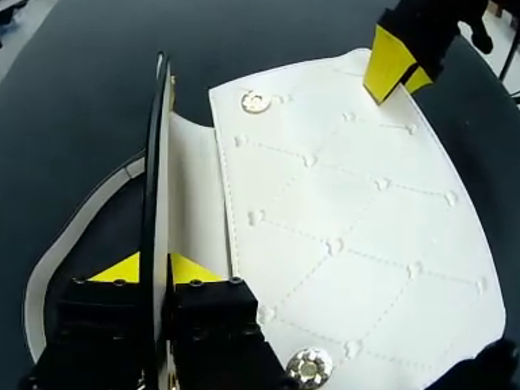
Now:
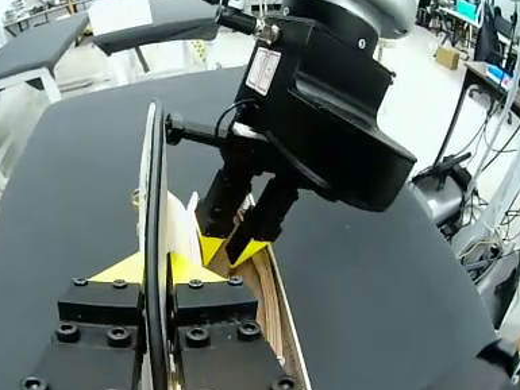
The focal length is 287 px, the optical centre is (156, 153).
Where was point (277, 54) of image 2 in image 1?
moved
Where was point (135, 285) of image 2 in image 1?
on the gripper
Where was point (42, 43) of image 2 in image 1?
out of view
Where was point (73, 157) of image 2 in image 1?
[86, 35]
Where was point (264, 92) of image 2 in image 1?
moved
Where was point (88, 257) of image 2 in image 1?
[94, 151]
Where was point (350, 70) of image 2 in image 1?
moved
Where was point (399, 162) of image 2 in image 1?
moved
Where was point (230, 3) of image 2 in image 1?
moved
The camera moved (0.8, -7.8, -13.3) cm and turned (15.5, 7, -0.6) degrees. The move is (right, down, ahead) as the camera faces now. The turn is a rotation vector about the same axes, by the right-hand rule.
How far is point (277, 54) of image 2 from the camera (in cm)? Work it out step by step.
Match in image 1: it moved, so can't triangulate
Estimated depth: about 13.7 cm
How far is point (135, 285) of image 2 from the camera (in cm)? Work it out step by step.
Match in image 1: it moves with the camera, so can't triangulate
Estimated depth: about 8.8 cm
